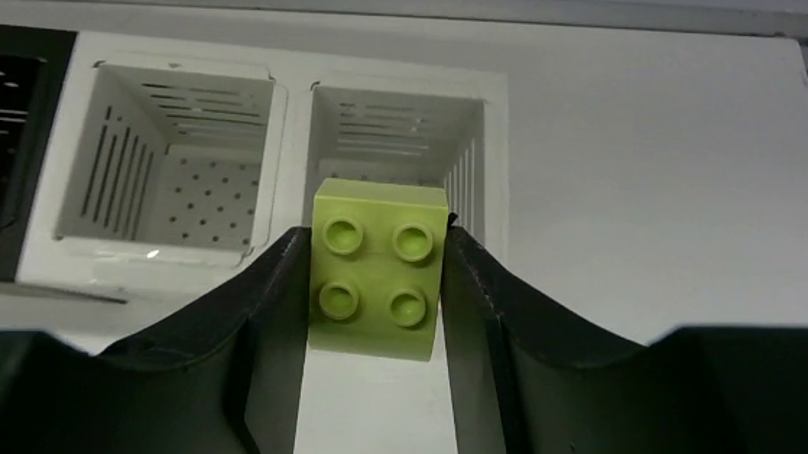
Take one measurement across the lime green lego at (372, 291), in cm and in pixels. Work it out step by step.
Actual span ≈ 4.0 cm
Edge pixels: (367, 353), (383, 184)
Span in pixels = √((383 - 367)² + (353 - 184)²) = 170 px
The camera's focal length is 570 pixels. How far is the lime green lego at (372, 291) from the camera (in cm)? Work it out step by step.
Distance from the camera = focal length · actual span / span in pixels = 570 · 4.0 / 170 = 13.4 cm
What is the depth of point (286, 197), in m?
0.228
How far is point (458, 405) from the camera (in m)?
0.107
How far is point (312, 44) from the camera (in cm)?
39.6
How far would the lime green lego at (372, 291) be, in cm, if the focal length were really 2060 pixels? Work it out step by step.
Distance from the camera = focal length · actual span / span in pixels = 2060 · 4.0 / 170 = 48.5 cm
